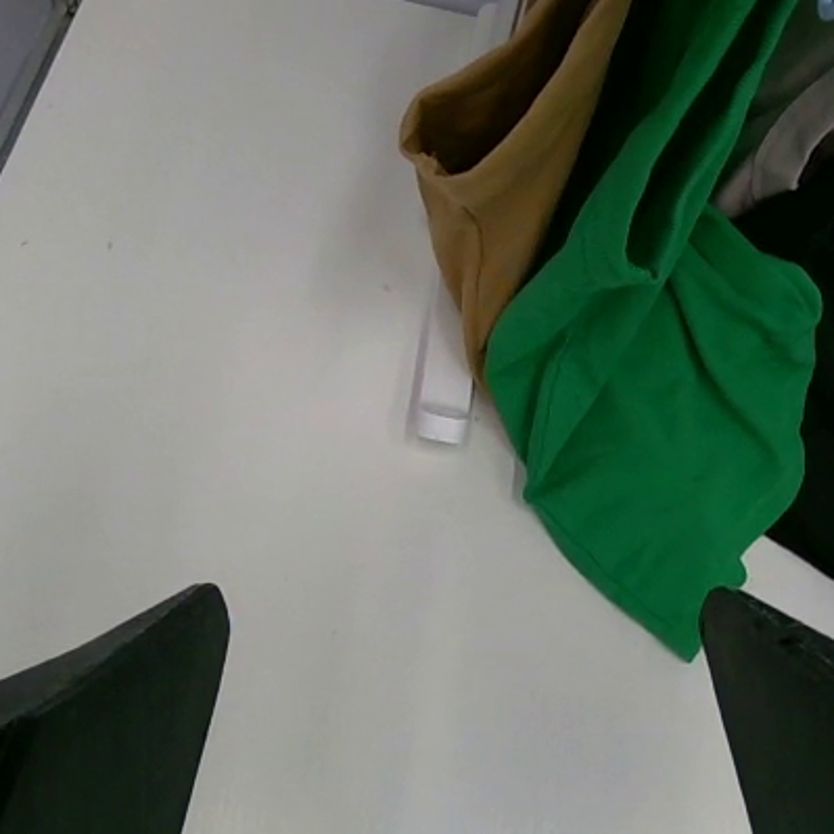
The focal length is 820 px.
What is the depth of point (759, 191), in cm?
42.3
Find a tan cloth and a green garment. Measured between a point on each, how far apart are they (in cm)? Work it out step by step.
Tan cloth: pixel (490, 134), depth ~ 35.3 cm
Green garment: pixel (653, 354), depth ~ 46.5 cm
Offset across the image ~ 12.0 cm
Depth offset = 46.5 - 35.3 = 11.2 cm
Distance = sqrt(offset across the image**2 + depth offset**2) = sqrt(12.0**2 + 11.2**2) = 16.4 cm
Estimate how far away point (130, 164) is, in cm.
51.9
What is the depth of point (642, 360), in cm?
46.4
